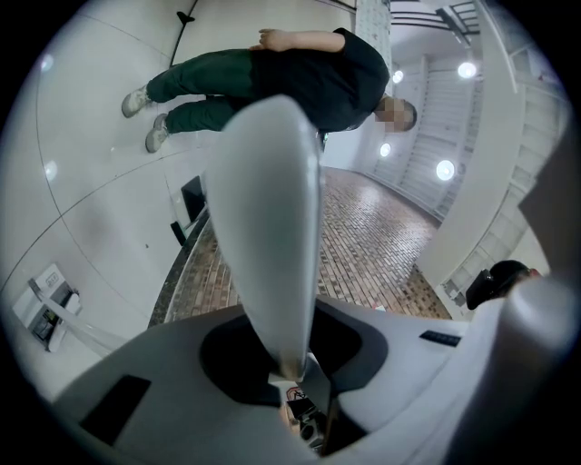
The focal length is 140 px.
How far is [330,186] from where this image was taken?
3.00m

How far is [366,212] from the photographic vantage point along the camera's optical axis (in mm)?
2119

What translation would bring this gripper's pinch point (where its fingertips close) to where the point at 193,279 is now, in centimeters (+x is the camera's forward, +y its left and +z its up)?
(74.6, 73.3, -31.3)

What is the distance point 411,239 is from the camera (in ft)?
5.41

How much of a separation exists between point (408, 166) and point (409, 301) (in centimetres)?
523.1

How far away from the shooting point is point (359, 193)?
2940mm

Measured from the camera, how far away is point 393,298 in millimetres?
898

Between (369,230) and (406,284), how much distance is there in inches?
33.51

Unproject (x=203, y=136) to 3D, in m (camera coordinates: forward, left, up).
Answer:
(1.270, 1.041, 1.107)

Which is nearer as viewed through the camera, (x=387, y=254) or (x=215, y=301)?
(x=215, y=301)

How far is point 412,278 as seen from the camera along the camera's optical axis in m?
1.07

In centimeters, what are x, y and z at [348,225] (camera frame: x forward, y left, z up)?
(171.3, -73.7, 5.5)

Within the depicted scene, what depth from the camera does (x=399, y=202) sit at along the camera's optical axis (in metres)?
3.07

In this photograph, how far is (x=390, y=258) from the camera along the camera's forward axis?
128.4cm

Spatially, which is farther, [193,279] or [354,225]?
[354,225]

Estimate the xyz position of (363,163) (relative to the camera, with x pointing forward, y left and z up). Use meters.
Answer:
(5.307, -3.174, 2.922)

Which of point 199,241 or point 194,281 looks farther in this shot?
point 199,241

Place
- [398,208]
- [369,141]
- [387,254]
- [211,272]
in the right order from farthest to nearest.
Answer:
[369,141], [398,208], [387,254], [211,272]

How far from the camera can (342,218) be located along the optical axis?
1853mm

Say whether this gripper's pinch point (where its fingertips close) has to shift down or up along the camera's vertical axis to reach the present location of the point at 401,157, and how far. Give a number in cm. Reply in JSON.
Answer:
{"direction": "up", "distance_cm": 279.6}

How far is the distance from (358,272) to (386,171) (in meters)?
5.68

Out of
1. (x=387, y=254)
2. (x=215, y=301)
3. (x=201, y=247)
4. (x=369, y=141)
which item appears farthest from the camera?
(x=369, y=141)

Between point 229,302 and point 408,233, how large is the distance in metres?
2.48

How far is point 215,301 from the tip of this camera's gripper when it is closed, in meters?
0.93

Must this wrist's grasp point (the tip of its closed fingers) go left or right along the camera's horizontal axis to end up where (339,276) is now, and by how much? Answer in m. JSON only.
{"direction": "right", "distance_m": 0.379}

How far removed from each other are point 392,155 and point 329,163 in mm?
2620

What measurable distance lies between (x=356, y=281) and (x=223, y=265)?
1.08 m
